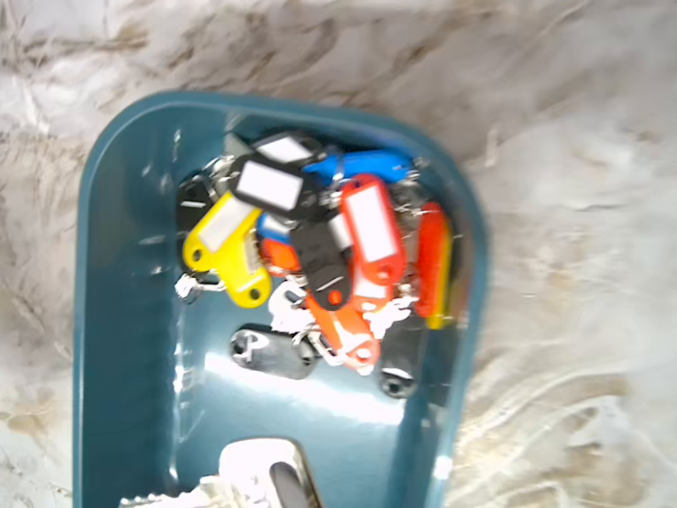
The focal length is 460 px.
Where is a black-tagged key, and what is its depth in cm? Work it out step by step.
Position in the image: (262, 350)
Edge pixels: (229, 341), (316, 361)
Apparent span = √((316 - 229)² + (361 - 341)²) = 89 px
Actual span ≈ 4.9 cm
Depth = focal length × actual span / apparent span = 460 × 4.9 / 89 = 25.3 cm
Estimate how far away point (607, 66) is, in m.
0.192
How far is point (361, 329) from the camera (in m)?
0.229
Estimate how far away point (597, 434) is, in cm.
22.2
